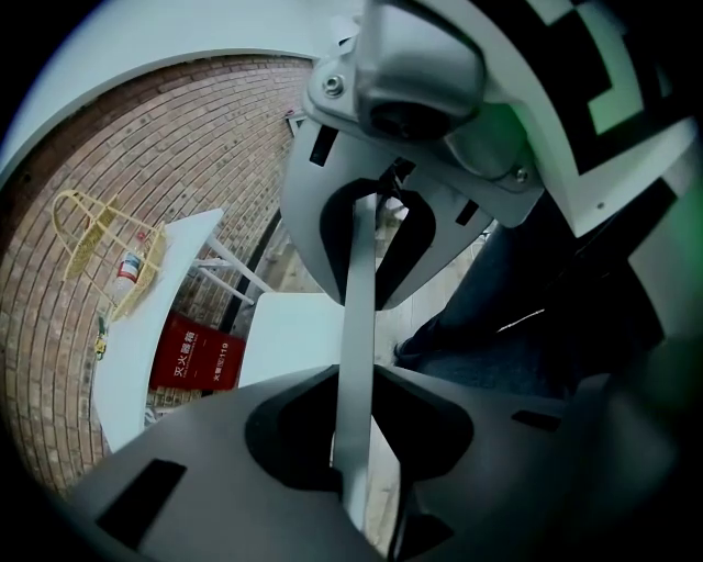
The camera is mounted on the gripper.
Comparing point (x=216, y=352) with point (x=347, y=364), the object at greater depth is point (x=216, y=352).
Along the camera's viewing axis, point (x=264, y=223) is 123.1 cm out.
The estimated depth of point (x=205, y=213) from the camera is 35.5 cm.
